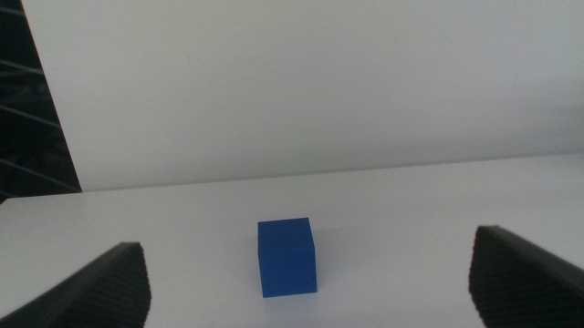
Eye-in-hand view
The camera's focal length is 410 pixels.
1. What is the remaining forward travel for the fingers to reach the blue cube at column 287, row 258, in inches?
8.0
